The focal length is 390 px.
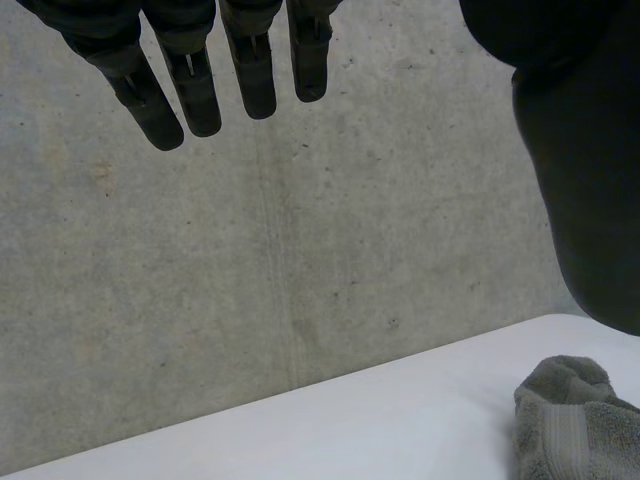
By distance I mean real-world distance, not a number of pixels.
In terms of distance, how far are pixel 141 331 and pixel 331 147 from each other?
443 mm

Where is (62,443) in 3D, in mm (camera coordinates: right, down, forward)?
(-382, 296, 575)

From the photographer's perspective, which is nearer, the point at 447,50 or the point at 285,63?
the point at 285,63

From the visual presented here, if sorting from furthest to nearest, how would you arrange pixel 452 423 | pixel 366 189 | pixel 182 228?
pixel 366 189, pixel 182 228, pixel 452 423

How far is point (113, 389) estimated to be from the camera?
596mm

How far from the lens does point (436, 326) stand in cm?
80.8

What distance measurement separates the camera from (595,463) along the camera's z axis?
337 millimetres

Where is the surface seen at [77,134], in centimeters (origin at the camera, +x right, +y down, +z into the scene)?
(-35.4, -15.8, 56.6)

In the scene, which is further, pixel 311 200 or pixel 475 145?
pixel 475 145

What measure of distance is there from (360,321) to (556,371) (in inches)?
13.73

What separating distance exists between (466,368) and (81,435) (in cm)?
62.9

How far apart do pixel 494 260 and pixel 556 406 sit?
0.513m

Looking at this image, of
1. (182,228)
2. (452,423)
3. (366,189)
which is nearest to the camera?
(452,423)

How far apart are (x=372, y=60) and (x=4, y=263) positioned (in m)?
0.680

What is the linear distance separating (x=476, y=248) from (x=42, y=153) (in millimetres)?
793

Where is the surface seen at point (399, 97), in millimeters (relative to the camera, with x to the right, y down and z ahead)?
(151, -282, 756)

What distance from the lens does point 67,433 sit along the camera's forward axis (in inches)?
22.71

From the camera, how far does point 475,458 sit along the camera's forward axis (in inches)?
17.91

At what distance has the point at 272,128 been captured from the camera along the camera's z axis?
0.670 metres

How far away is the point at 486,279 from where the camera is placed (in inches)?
33.47

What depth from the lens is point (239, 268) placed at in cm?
65.9

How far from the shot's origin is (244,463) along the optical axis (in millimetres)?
509

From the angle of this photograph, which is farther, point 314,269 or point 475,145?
point 475,145
